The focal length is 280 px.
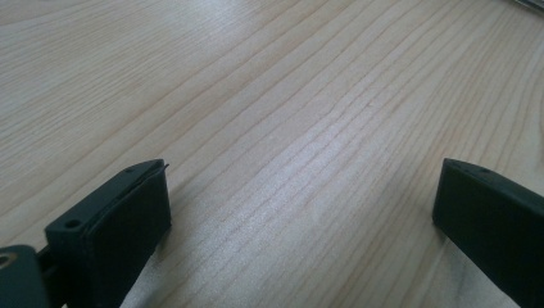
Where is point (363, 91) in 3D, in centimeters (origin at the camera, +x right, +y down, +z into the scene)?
(4.0, -2.7, 12.2)

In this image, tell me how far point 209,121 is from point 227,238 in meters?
0.048

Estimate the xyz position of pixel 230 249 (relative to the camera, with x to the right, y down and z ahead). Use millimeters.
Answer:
(-14, 32, 93)

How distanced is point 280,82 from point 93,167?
0.272 feet

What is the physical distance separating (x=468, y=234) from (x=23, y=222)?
142 mm

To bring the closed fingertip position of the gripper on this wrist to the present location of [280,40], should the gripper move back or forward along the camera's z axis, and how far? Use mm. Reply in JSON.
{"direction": "forward", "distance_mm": 22}

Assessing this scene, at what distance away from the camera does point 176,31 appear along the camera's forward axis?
0.139 metres

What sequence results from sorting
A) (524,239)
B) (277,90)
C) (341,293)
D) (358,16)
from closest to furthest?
(524,239), (341,293), (277,90), (358,16)

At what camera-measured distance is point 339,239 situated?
9.4 centimetres

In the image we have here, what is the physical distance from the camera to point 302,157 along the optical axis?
107 millimetres

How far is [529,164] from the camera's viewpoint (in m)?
0.106

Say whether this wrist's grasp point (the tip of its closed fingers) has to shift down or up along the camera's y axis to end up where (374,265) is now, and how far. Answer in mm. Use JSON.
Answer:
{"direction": "down", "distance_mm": 29}

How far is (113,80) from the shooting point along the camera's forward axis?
125mm

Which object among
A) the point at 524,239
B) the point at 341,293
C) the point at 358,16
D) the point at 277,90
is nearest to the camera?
the point at 524,239

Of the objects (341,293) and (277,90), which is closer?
(341,293)

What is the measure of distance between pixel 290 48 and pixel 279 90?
26mm

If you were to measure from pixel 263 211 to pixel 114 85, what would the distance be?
88mm

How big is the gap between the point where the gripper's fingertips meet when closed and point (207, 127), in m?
0.040

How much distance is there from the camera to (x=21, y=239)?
0.094m

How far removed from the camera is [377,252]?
0.303 ft

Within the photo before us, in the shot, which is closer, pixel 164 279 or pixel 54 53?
pixel 164 279

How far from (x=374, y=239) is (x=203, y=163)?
67 mm

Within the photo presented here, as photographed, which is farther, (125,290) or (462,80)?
(462,80)

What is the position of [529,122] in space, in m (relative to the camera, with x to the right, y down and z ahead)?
(0.106, -0.013, 0.114)

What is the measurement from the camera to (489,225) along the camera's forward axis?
0.225 ft

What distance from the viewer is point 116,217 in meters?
0.062

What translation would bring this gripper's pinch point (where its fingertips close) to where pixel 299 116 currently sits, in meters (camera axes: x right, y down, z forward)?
(0.002, -0.023, 0.002)
